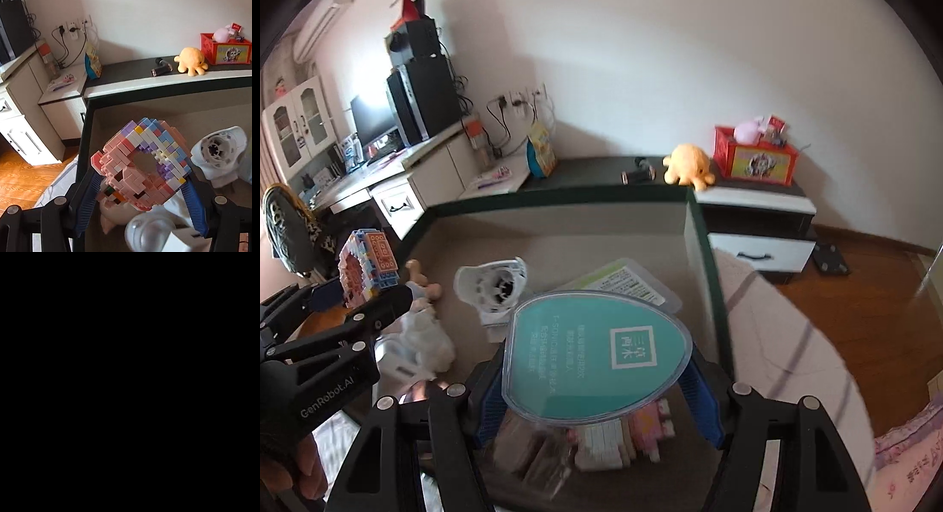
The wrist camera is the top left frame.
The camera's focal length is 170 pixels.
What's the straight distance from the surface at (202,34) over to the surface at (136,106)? It comes to 1.078 meters.
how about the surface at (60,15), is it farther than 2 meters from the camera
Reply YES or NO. NO.
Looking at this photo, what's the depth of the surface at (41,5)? Roughly 0.829 meters from the viewpoint.
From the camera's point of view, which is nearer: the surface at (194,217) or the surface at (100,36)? The surface at (194,217), it seems.
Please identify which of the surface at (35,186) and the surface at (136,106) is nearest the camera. The surface at (136,106) is in front.
